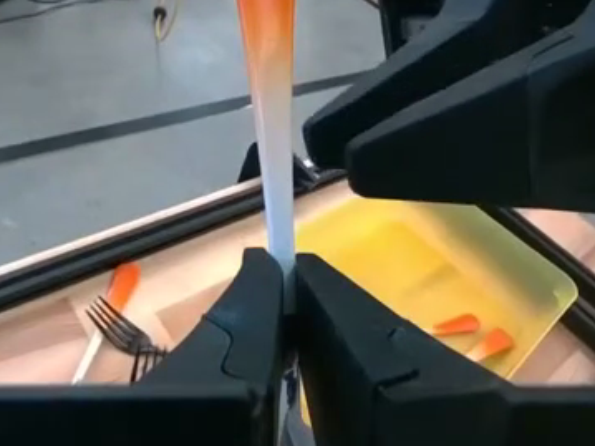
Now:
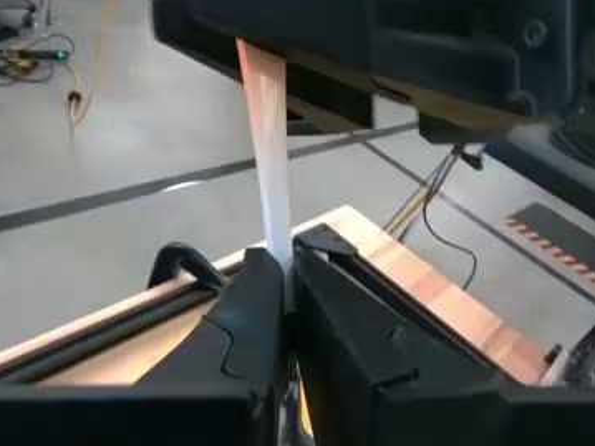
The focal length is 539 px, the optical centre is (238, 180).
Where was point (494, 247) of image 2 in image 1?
out of view
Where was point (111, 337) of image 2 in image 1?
[205, 223]
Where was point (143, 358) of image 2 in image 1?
[234, 244]
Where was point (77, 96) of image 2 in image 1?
[162, 12]
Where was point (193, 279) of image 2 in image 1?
hidden
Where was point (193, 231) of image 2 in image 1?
hidden
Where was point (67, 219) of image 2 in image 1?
[153, 132]
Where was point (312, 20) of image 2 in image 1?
moved
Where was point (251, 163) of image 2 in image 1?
[335, 81]
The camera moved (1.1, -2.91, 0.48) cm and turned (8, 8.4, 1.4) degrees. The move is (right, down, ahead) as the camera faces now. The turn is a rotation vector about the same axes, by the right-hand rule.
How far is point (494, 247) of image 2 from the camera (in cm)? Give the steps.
Match in image 1: out of view, so can't triangulate
Depth by eye ~ 248.1 cm
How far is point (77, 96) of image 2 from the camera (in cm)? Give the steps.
Match in image 1: (162, 12)
Lens distortion: small
Without the rotation = (162, 12) rotated by (-8, -8.4, -1.4) degrees = (80, 91)
Disparity in y = 91 - 96 = -5 px, too small to triangulate
Depth by eye ~ 265.9 cm
